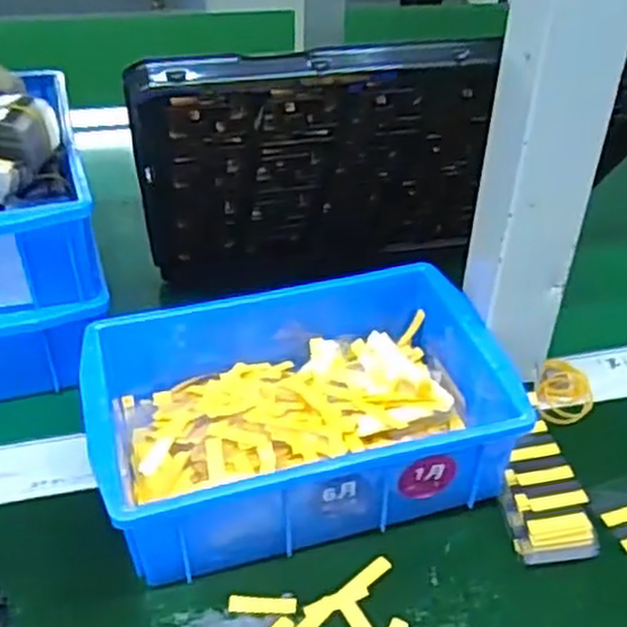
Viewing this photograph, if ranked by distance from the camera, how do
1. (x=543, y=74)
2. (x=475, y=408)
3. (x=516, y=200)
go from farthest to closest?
(x=475, y=408)
(x=516, y=200)
(x=543, y=74)

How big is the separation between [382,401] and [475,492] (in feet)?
0.227

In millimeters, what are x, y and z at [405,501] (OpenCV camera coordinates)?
(44, 91, 374)

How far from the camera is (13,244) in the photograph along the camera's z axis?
0.407 m

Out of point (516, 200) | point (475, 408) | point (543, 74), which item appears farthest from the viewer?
point (475, 408)

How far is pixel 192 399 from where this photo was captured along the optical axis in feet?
1.397

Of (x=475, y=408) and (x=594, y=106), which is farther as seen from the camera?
(x=475, y=408)

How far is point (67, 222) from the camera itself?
40.8 cm

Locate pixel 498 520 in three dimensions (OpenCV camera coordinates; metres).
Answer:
(0.093, 0.105, 0.389)

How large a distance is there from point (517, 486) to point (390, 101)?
206mm

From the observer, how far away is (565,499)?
38.9 cm

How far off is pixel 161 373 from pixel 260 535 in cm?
13.4

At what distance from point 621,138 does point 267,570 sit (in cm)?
32.2

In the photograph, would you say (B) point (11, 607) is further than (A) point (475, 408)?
No

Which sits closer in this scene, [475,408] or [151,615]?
[151,615]

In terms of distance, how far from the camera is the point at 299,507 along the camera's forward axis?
1.164 ft

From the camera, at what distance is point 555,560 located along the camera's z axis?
1.210ft

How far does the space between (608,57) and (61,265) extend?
284 mm

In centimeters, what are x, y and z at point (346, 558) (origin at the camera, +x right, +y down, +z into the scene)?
(1.6, 11.7, 37.2)

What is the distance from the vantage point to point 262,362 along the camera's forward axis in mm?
456

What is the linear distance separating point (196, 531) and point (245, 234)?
24.0cm

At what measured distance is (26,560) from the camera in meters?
0.375

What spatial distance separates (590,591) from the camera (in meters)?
0.361
